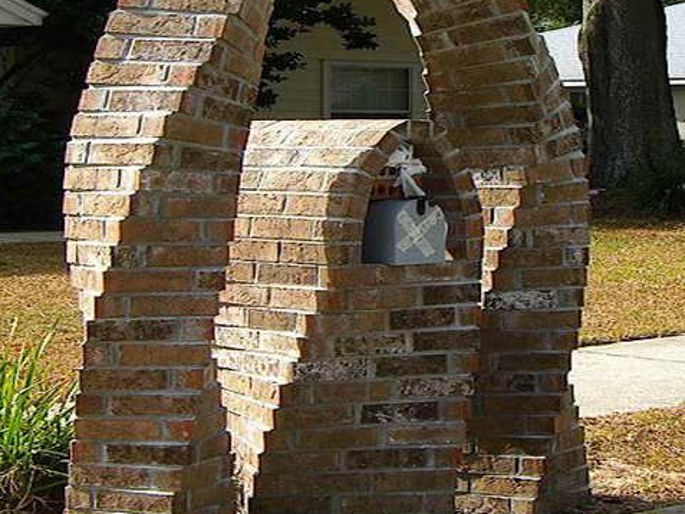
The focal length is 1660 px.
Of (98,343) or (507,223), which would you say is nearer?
(98,343)

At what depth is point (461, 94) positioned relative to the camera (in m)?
6.38

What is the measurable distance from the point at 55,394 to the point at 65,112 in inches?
640

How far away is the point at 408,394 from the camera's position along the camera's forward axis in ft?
19.2

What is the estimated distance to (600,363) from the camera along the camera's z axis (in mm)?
10288

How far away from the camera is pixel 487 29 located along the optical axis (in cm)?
626

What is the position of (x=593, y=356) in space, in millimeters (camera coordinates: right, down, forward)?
(1593, 633, 10546)

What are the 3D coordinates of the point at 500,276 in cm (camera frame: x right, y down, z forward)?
(60, 7, 634)

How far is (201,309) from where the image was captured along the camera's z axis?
5.28 meters

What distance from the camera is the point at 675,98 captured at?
121 feet

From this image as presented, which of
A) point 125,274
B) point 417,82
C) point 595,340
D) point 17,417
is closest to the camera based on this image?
point 125,274

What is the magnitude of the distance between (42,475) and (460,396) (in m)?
1.56

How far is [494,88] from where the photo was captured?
6299mm

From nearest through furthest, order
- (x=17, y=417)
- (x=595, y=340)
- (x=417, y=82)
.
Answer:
1. (x=17, y=417)
2. (x=595, y=340)
3. (x=417, y=82)

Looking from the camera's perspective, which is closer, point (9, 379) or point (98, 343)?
point (98, 343)

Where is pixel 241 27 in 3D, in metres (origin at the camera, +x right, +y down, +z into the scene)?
(-0.33, -0.74, 5.37)

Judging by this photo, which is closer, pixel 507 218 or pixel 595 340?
pixel 507 218

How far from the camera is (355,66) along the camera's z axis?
78.7 feet

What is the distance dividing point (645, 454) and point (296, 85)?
54.2 feet

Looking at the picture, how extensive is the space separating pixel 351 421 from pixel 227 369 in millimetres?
546

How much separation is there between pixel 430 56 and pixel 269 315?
48.2 inches

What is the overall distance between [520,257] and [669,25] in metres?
34.3

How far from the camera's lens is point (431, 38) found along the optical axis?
6.34 metres
